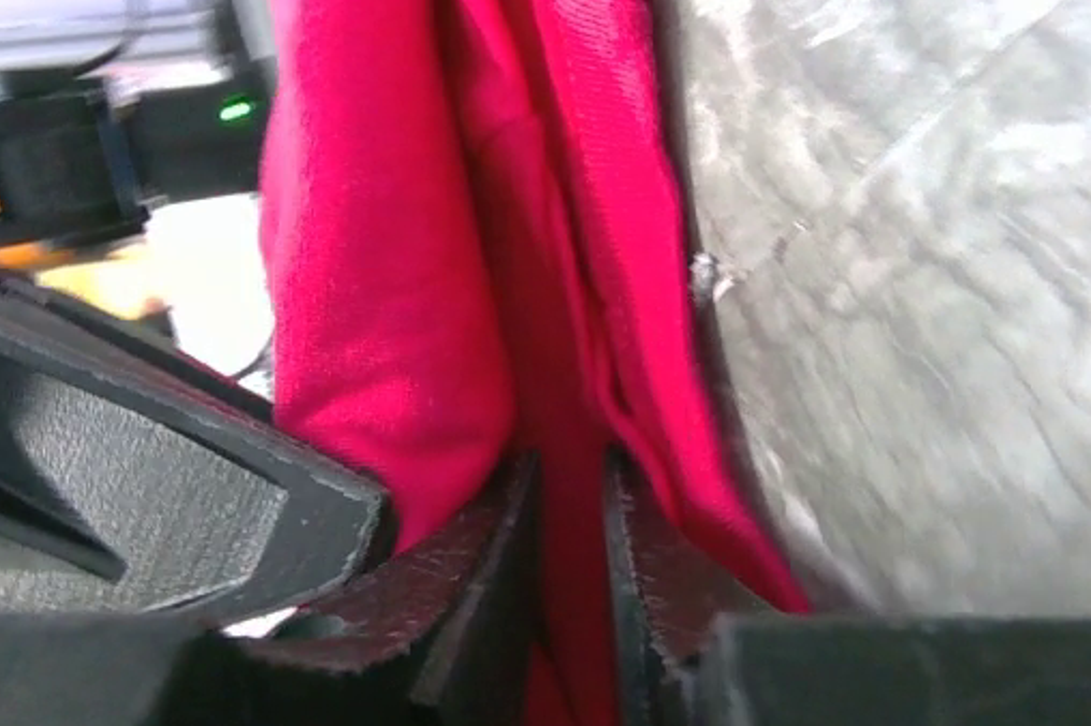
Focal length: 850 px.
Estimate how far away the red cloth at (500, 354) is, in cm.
11.3
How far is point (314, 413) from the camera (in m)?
0.111
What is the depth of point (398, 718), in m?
0.052
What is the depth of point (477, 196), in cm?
12.9
